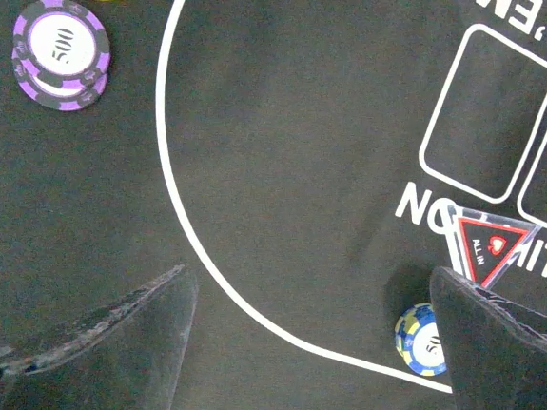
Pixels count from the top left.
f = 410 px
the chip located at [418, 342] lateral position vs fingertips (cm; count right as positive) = +6.3
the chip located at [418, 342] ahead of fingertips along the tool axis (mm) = 20
